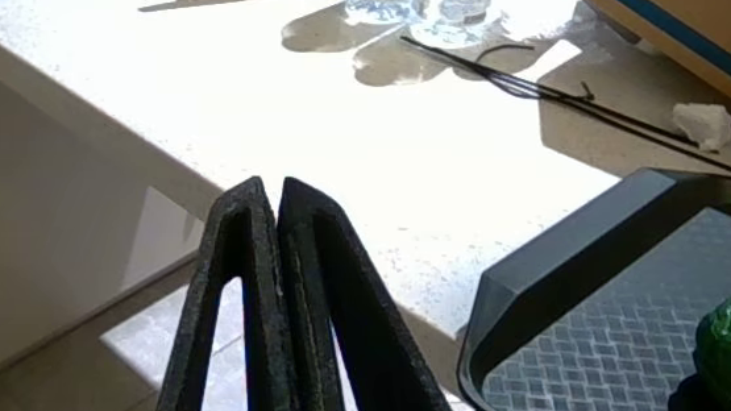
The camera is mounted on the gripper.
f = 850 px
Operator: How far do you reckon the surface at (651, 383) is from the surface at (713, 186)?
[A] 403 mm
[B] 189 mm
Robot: [B] 189 mm
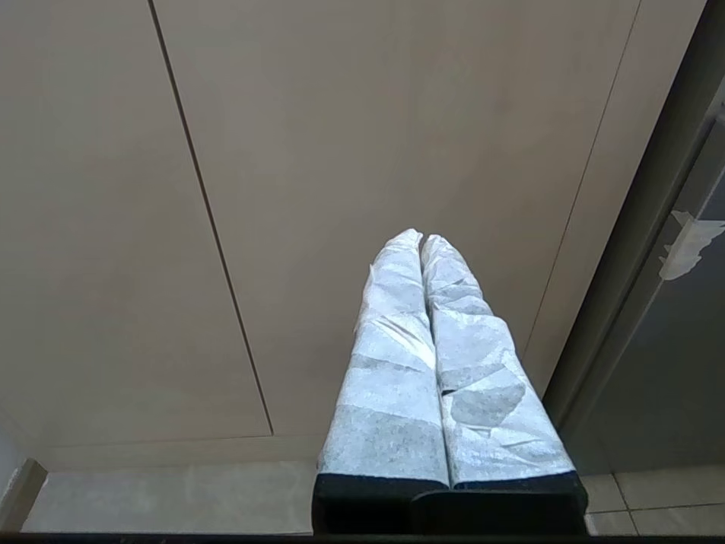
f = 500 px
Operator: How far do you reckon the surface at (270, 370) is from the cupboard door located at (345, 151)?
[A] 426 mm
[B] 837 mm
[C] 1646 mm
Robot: [A] 426 mm
